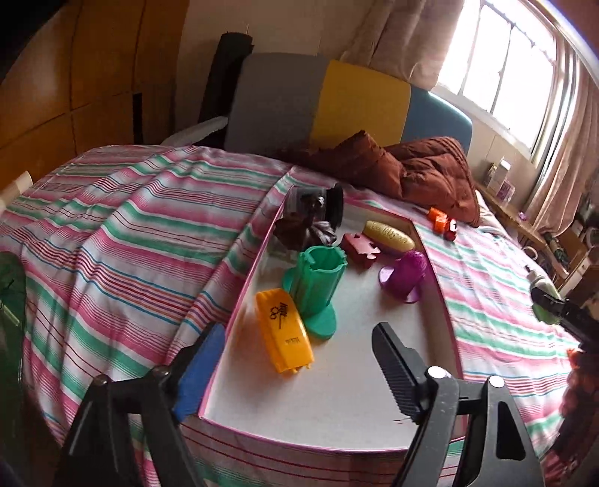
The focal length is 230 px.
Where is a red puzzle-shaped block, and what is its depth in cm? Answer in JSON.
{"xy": [360, 249], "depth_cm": 25.5}
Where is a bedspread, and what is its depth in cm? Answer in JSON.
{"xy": [136, 244], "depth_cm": 22.4}
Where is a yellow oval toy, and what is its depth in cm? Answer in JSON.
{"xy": [281, 325], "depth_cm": 15.1}
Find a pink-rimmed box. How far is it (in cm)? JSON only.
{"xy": [337, 405], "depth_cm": 14.1}
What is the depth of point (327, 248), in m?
0.175
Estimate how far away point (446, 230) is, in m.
0.377
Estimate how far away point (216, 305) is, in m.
0.182
